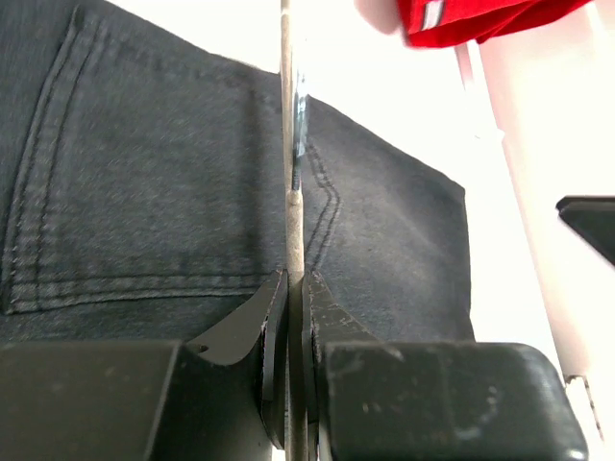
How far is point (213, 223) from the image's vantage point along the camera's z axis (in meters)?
0.194

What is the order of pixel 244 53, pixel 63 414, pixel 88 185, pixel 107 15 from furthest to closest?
pixel 244 53 → pixel 107 15 → pixel 88 185 → pixel 63 414

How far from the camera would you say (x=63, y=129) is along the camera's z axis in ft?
0.503

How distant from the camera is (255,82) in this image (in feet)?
0.765

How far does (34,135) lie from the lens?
0.145 m

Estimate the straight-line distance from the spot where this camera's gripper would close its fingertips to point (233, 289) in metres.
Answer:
0.054

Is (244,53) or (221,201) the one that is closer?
(221,201)

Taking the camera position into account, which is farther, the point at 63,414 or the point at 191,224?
the point at 191,224

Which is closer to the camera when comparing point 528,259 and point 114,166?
point 114,166

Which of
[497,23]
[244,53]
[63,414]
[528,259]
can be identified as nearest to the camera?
[63,414]

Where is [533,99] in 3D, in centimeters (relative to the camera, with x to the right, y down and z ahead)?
(35.8, -21.8, 59.5)

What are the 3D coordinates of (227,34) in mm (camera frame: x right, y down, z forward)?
(-58, -142, 263)

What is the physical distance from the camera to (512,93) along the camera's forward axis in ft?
2.028

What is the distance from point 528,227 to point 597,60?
25.5cm

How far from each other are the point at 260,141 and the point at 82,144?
0.097m

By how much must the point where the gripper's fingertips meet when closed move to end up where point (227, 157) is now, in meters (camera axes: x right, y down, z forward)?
(-0.039, -0.059, 0.055)

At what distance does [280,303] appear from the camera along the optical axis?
10.9 centimetres

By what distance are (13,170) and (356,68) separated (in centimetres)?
30.3

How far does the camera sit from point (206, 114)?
204 mm

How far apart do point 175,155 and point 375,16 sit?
1.081ft

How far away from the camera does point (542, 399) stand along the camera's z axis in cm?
3.1

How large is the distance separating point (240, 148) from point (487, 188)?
0.401 metres

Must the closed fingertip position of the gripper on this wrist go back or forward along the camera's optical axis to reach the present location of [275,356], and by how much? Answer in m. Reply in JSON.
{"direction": "back", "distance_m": 0.062}

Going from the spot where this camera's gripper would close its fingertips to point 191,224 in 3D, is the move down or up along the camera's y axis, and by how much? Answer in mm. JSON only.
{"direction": "up", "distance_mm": 22}

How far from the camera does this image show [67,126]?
0.508 feet

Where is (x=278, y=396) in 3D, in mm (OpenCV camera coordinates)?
(-8, 41, 96)

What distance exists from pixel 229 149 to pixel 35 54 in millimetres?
92
